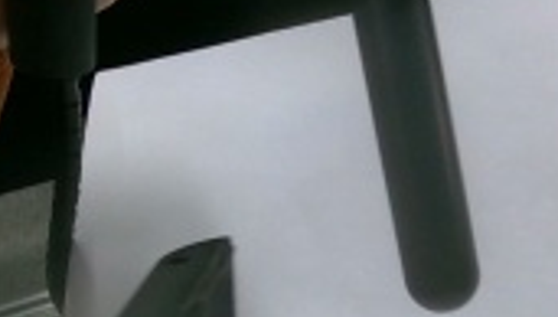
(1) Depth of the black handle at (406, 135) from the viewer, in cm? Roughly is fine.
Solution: Approximately 11 cm.
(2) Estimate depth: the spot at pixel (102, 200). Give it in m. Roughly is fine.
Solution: Approximately 0.38 m.
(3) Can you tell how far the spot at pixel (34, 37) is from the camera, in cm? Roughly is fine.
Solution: Approximately 21 cm.
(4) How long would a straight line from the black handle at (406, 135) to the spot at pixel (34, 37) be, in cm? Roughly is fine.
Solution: Approximately 13 cm.
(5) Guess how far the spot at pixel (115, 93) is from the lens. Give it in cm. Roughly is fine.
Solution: Approximately 50 cm.
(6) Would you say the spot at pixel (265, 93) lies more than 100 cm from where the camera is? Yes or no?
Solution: No.
